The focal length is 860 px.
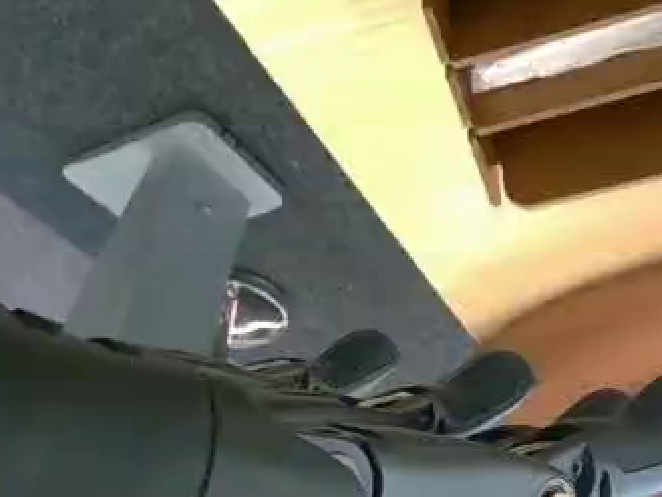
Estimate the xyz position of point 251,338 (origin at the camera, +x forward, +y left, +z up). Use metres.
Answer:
(2.324, 0.196, -0.233)

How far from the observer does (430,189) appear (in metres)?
0.54

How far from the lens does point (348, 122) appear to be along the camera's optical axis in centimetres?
49.0

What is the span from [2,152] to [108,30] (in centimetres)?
40.2

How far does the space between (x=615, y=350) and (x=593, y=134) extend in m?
0.30

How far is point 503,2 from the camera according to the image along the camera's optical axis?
0.30 m

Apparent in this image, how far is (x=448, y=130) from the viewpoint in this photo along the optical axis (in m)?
0.49

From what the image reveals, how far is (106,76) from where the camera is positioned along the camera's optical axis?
4.985 ft

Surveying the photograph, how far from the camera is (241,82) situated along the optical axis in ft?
4.99

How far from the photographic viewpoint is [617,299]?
1.932 feet

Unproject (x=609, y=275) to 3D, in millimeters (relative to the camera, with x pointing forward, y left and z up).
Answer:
(605, -202, -20)

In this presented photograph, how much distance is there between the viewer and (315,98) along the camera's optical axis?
0.48 m

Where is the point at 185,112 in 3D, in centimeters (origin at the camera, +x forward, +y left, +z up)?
(158.9, 25.3, 24.7)

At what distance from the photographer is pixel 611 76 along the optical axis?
0.29m
